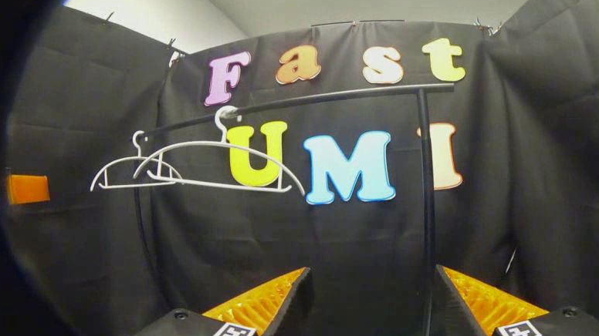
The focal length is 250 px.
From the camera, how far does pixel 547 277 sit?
1.312ft

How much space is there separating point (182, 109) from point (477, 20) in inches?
69.88

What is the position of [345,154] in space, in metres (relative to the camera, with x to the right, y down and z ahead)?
(0.185, -0.062, 0.983)

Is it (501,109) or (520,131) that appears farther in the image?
(501,109)

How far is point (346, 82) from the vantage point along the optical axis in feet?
3.352

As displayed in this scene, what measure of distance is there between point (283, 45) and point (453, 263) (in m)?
1.458

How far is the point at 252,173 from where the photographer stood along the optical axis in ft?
3.658

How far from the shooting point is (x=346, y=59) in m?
1.038

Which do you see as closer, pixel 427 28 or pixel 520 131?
pixel 520 131

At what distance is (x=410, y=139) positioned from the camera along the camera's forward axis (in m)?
0.912

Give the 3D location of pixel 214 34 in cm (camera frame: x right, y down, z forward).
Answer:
(-105.8, -159.8, 223.3)

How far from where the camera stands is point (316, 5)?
205.3cm

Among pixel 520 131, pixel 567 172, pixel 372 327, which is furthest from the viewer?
pixel 372 327

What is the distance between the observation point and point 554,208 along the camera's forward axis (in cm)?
43.0

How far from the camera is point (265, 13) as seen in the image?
224.6 cm

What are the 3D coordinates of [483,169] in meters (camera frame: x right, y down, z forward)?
(0.735, 0.006, 0.794)

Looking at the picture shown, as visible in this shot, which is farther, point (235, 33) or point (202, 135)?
point (235, 33)

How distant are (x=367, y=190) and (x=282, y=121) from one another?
1.665 feet

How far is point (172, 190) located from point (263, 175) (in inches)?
22.15

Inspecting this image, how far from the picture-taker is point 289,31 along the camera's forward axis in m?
1.154

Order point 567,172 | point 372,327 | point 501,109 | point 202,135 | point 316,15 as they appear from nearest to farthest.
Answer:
point 567,172 < point 501,109 < point 372,327 < point 202,135 < point 316,15

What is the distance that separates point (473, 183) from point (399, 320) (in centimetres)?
81.9

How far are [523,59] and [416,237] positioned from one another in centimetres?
92.7
